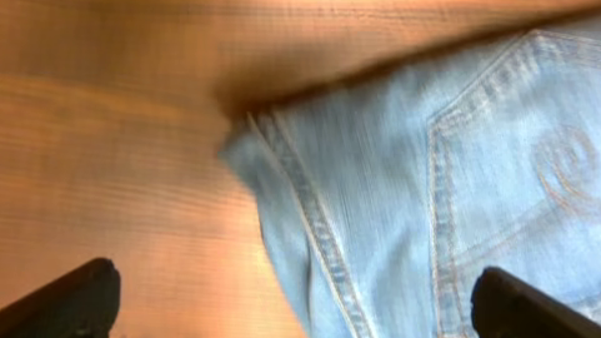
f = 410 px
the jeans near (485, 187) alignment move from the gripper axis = Right: 10.7 cm, down: 5.5 cm
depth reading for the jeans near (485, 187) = 23.1 cm
